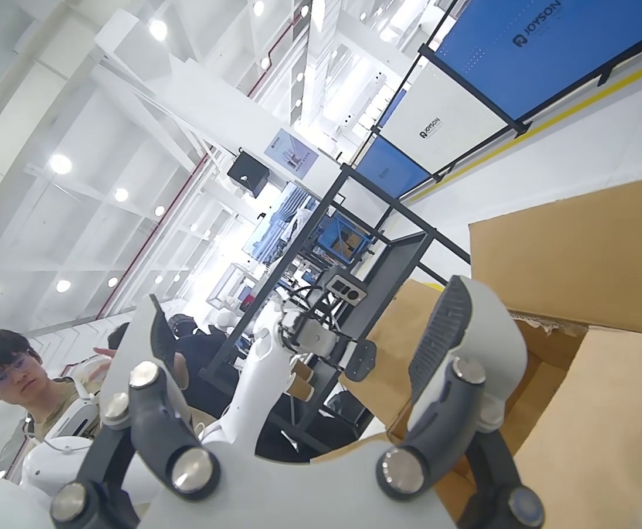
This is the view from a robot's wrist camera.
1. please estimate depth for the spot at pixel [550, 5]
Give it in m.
1.511 meters
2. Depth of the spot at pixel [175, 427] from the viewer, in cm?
6.5 centimeters
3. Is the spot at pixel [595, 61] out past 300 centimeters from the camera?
no
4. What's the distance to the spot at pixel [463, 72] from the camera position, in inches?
87.9 inches
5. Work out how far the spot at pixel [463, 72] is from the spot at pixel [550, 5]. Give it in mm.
749 millimeters
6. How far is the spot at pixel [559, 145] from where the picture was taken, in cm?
177.3 centimeters
